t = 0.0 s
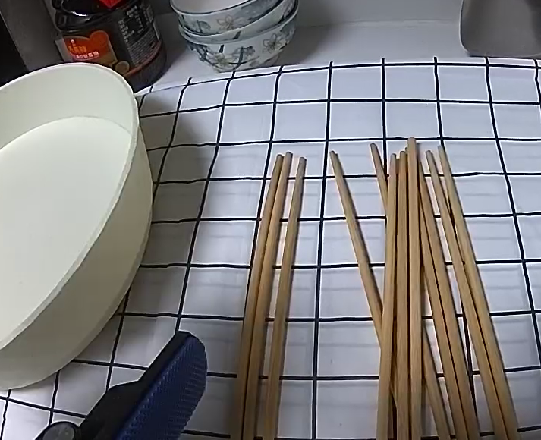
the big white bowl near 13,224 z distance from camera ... 14.5 in.
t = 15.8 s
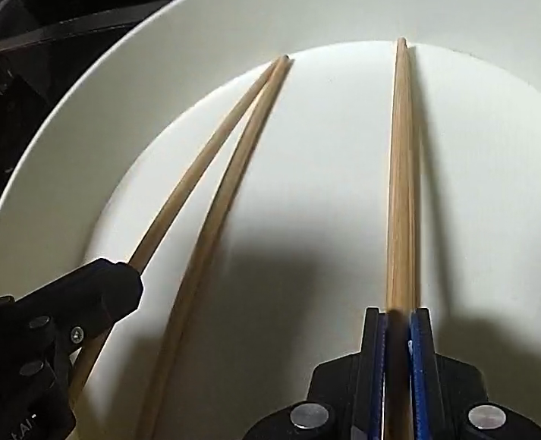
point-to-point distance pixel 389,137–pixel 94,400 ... 7.1 in.
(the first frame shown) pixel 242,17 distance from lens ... 14.8 in.
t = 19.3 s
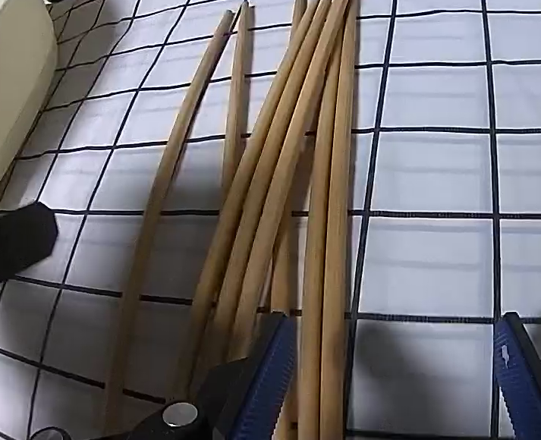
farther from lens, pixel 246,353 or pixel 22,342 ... Pixel 22,342.
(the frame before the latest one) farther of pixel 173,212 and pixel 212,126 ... Pixel 212,126.
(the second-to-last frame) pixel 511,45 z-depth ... 6.6 in.
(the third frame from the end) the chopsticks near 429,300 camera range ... 11.1 in.
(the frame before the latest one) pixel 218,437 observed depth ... 6.6 in.
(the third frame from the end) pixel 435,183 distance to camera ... 13.1 in.
